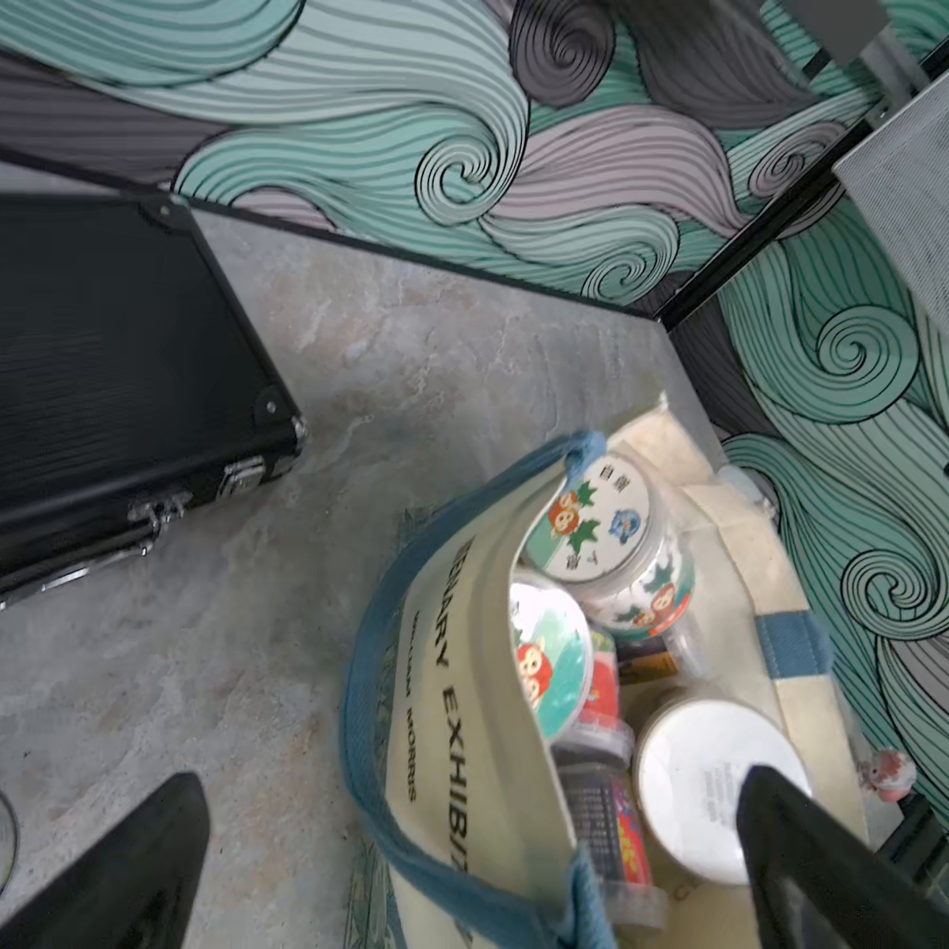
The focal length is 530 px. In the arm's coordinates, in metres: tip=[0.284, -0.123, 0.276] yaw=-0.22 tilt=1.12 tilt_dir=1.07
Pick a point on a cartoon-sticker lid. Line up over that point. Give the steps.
Cartoon-sticker lid: pixel (553, 634)
Where the gripper would land: (226, 830)
Offset right in the picture ≈ 0.107 m
Offset up in the picture ≈ 0.074 m
Picture right, in the arm's axes = (cos(yaw), sin(yaw)) = (cos(-0.22), sin(-0.22)) = (0.976, -0.218)
Picture up, in the arm's axes = (-sin(yaw), cos(yaw)) = (0.218, 0.976)
Move = offset right · picture right + offset up · picture up = 0.107 · (0.976, -0.218) + 0.074 · (0.218, 0.976) = (0.121, 0.049) m
New position = tip + move = (0.284, -0.123) + (0.121, 0.049) = (0.405, -0.074) m
Distance to move = √(0.121² + 0.049²) = 0.131 m
Already lined up (within 0.02 m)? 0.131 ≥ 0.02, so no
